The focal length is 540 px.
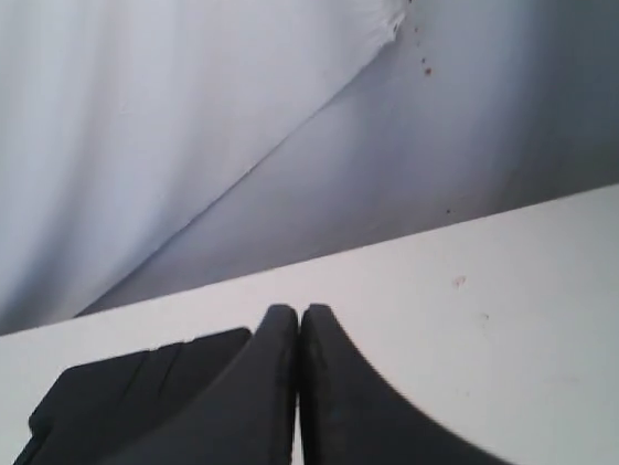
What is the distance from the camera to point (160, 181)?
935mm

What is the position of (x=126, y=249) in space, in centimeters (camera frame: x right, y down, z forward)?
(-33.9, 3.1, 99.8)

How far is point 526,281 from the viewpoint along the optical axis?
0.560 m

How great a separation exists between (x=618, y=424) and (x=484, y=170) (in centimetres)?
58.9

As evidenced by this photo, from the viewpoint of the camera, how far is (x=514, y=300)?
53.9 centimetres

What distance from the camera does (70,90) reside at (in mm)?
855

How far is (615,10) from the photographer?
0.808m

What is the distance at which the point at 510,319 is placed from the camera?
20.40 inches

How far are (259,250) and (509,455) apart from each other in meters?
0.672

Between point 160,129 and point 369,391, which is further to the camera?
point 160,129

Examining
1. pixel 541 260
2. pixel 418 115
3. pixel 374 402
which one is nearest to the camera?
pixel 374 402

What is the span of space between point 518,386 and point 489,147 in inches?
21.54

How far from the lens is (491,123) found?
2.928ft

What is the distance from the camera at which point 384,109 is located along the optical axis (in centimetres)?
88.5

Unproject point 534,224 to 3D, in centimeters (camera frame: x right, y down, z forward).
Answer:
(26.2, -0.9, 64.8)

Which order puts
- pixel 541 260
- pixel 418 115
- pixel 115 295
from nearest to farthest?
1. pixel 541 260
2. pixel 418 115
3. pixel 115 295

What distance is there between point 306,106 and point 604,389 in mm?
599

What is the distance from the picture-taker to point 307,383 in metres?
0.098

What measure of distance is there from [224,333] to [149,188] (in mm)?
475

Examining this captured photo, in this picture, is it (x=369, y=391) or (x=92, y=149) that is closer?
(x=369, y=391)

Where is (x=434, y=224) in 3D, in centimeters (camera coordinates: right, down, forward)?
(22.2, -1.4, 97.7)

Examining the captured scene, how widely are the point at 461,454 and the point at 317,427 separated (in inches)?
0.89

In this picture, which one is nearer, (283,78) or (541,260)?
(541,260)
